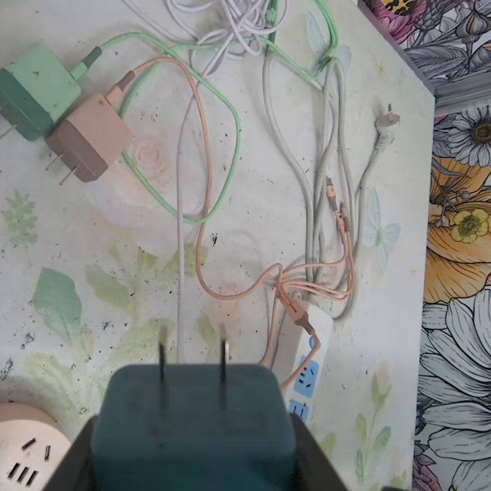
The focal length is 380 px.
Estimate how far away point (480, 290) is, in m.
0.65
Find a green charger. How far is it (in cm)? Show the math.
Pixel: (31, 90)
Edge pixels: (5, 119), (62, 64)
Size in the image = √((62 - 5)² + (119 - 64)²) = 79 px
True size ≈ 4.9 cm
Depth = focal length · true size / size in the image = 380 · 4.9 / 79 = 23.6 cm
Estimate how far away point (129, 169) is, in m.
0.31
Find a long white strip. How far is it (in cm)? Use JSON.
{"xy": [308, 366], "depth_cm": 39.6}
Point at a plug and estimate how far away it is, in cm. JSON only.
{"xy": [192, 412], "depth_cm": 7.8}
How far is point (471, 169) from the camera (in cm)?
70.6
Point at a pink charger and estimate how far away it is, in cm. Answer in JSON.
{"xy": [87, 136], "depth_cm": 25.6}
